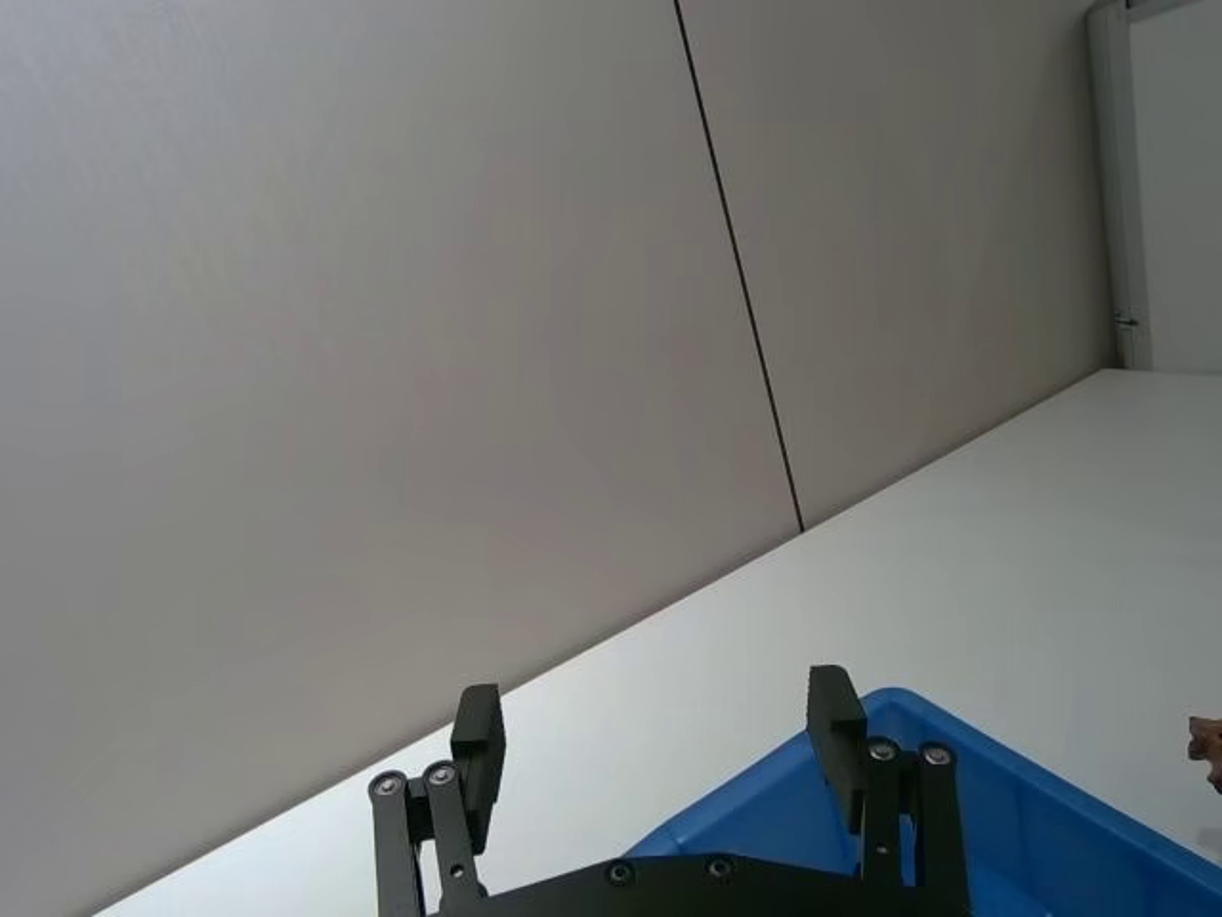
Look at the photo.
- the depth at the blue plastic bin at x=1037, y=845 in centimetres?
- About 27.9 centimeters.
